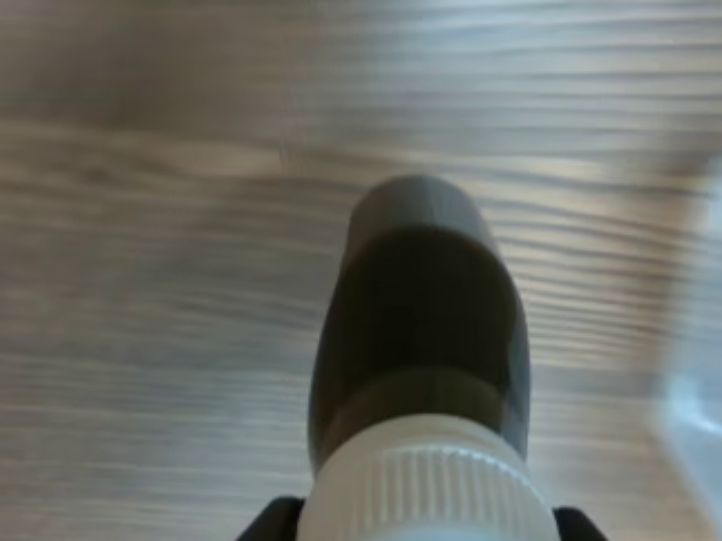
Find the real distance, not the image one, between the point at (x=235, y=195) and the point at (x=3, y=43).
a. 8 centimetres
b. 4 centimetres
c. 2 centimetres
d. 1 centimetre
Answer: a
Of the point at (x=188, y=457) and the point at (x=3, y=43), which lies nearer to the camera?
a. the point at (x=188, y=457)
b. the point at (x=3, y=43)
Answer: b
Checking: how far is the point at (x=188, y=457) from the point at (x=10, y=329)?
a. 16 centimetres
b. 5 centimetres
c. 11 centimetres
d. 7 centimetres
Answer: d
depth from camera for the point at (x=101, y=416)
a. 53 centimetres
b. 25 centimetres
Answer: b
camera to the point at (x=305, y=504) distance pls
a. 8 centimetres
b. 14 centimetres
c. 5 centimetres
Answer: a
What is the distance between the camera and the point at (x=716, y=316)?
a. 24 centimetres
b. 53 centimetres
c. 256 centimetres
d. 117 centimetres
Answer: a
